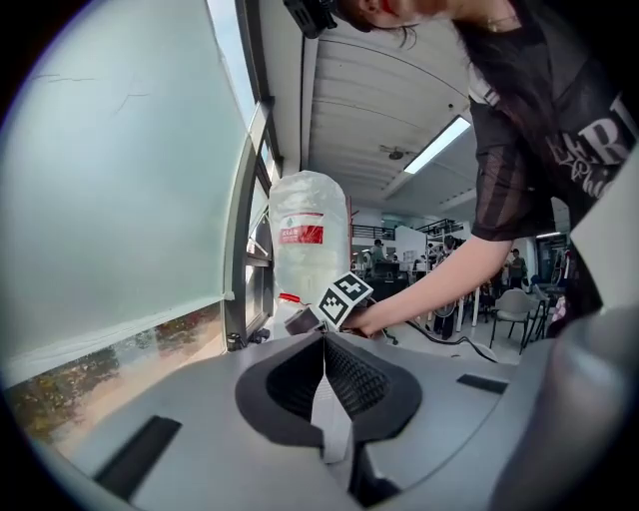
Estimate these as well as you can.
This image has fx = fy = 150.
ok so point (440, 216) and point (411, 262), which one is further away from the camera in this shot
=> point (411, 262)
ok so point (395, 176) and point (286, 291), which one is further away from the camera in this shot
=> point (395, 176)
ok so point (300, 224) and point (207, 240), which one is further away from the camera in this shot
=> point (207, 240)
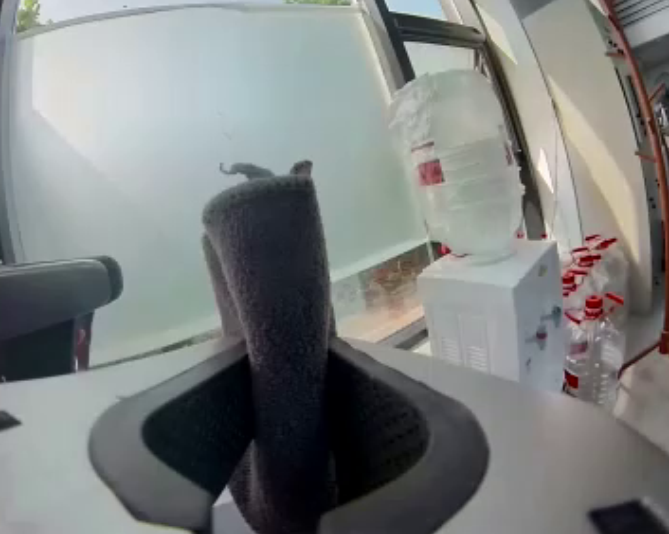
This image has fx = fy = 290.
ok so point (332, 455) and point (93, 169), which one is further away from the camera in this shot
=> point (93, 169)
ok so point (376, 38) and point (467, 258), which one is further away from the camera in this shot
=> point (376, 38)
ok so point (44, 254) and point (535, 205), which one is further away from the camera in this shot
=> point (535, 205)
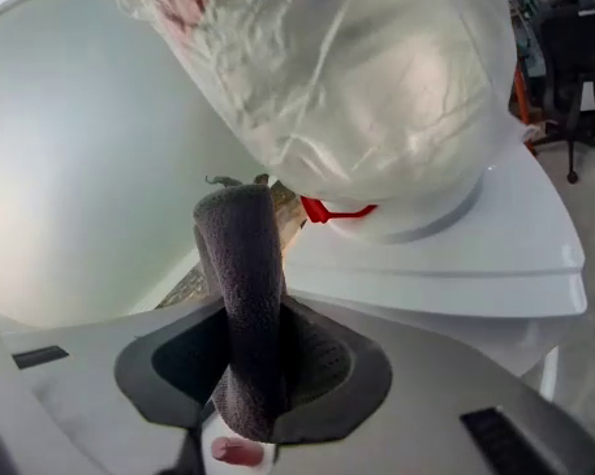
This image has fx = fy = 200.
ok so point (301, 78) and point (91, 163), which one is further away from the camera in this shot
=> point (91, 163)
ok so point (179, 181) and point (314, 61), which one is further away from the camera in this shot
=> point (179, 181)
ok so point (225, 292) and point (137, 244), which one is further away from the camera in this shot
=> point (137, 244)
